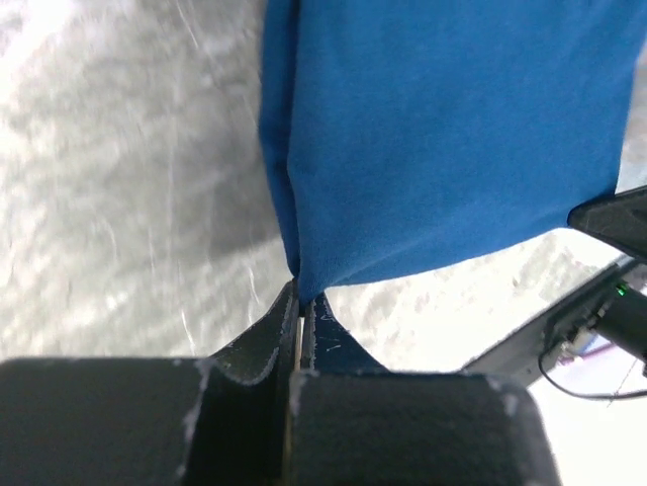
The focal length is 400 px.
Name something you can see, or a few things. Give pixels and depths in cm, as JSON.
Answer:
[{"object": "blue cloth", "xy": [445, 142], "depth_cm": 18.2}]

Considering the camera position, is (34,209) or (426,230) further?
(426,230)

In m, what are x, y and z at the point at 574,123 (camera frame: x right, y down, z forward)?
(0.140, -0.068, 0.217)

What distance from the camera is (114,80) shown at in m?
0.117

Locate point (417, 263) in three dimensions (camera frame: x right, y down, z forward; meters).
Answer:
(0.051, 0.010, 0.211)

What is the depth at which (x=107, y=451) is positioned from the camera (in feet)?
0.096

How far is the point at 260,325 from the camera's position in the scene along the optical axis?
3.95 inches

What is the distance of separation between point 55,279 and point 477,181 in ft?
0.618

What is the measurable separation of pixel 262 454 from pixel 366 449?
0.038 meters

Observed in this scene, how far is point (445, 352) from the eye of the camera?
316 millimetres

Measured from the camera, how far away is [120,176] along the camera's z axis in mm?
130

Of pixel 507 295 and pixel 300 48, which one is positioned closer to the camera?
pixel 300 48

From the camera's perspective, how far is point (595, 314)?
1.414 feet

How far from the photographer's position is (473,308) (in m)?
0.304

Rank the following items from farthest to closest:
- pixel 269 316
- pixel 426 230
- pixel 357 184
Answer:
pixel 426 230
pixel 357 184
pixel 269 316

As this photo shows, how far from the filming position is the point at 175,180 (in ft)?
0.461

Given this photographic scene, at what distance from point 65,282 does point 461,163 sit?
175mm
